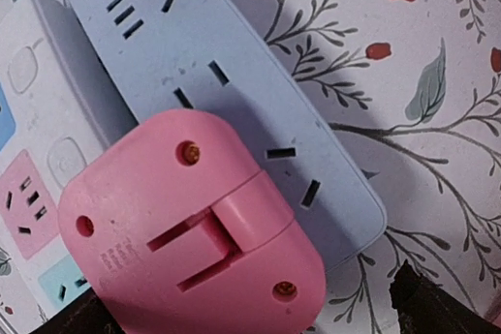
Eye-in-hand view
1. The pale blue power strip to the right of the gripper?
no
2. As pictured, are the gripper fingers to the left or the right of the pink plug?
right
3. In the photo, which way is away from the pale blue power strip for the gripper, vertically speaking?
down
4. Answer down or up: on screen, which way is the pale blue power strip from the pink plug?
up
